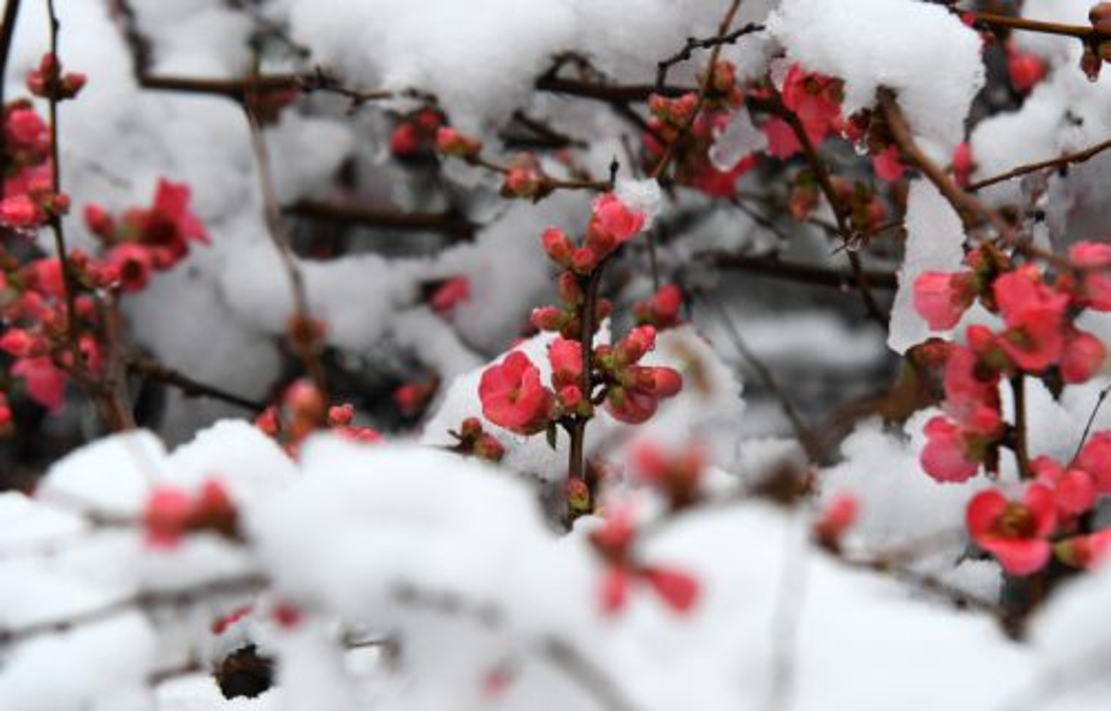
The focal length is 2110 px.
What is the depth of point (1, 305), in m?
1.036
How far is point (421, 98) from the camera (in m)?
1.090
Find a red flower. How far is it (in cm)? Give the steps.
Position in the image: (1014, 527)
Opposite edges: (969, 503), (1049, 549)
Size in pixels = sqrt((1049 - 969)^2 + (549 - 503)^2) = 92 px
Real size ≈ 3.2 cm
Distance = focal length * real size / size in pixels = 2110 * 3.2 / 92 = 73.4 cm
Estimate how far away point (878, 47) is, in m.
0.890
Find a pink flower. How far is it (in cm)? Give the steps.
Position in the image: (1029, 318)
Opposite edges: (1018, 267), (1041, 369)
Size in pixels = sqrt((1041 - 1018)^2 + (369 - 267)^2) = 105 px
Real size ≈ 3.7 cm
Distance = focal length * real size / size in pixels = 2110 * 3.7 / 105 = 74.4 cm
